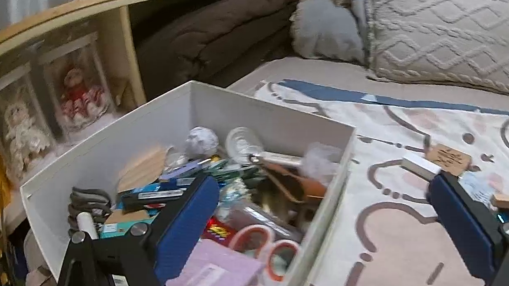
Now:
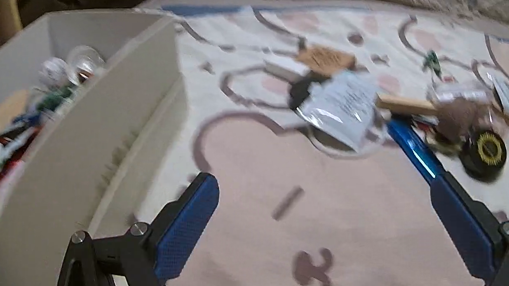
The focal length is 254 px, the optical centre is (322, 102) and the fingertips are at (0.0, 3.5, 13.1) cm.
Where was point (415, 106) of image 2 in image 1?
out of view
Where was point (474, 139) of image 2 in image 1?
out of view
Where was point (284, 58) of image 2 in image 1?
[416, 154]
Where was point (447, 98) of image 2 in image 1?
out of view
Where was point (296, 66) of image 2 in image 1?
[428, 164]
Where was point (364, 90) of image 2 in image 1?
[481, 189]
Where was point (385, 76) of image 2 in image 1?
[492, 174]
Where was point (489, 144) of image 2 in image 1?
out of view
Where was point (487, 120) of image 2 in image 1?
out of view
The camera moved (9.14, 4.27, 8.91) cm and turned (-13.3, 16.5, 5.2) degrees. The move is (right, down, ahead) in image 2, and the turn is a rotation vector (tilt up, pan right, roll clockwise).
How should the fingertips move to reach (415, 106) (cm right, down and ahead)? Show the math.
Same point in image 1: out of view, so can't triangulate
Depth by eye: about 24.4 cm
Right of the camera: about 9.4 cm
Down from the camera: about 0.3 cm
From the fingertips = (right, down, depth) - fingertips = (9.4, 0.3, 24.4) - (0.0, 3.5, 13.1) = (9.4, -3.2, 11.3) cm
Between the fingers? no
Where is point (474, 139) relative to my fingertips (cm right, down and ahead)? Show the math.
Same point in image 1: out of view, so can't triangulate
Depth by eye: about 20.7 cm
Right of the camera: about 14.3 cm
Down from the camera: about 3.5 cm
From the fingertips = (right, down, depth) - fingertips = (14.3, 3.5, 20.7) - (0.0, 3.5, 13.1) = (14.3, 0.0, 7.6) cm
Between the fingers? no
